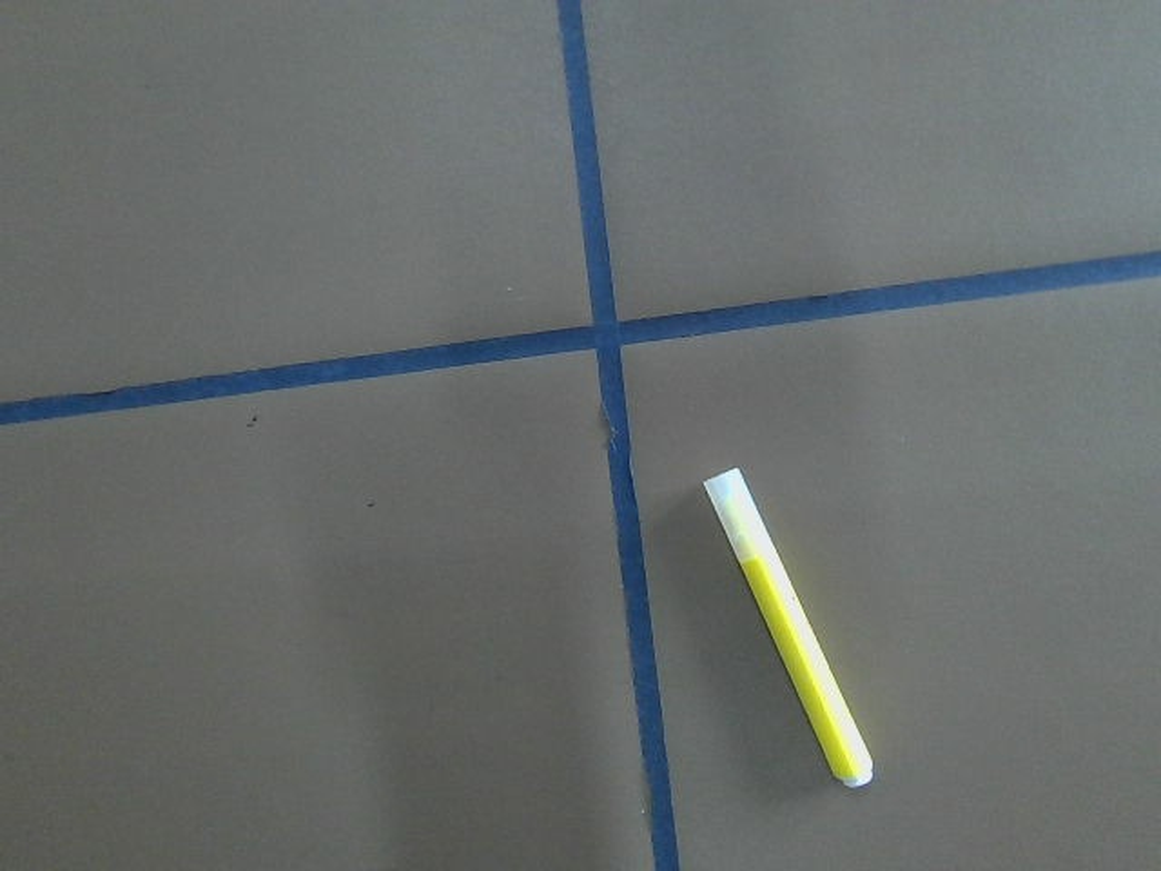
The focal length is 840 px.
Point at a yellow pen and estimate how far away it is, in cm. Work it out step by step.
Position in the image: (828, 712)
Endpoints: (721, 473), (860, 785)
Size in pixels = √((860 − 721)² + (785 − 473)²) = 342 px
Actual size ≈ 13.4 cm
Distance = focal length × actual size / size in pixels = 840 × 13.4 / 342 = 32.9 cm
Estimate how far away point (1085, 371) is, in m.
0.338
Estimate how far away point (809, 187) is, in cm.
35.1
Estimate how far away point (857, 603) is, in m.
0.343
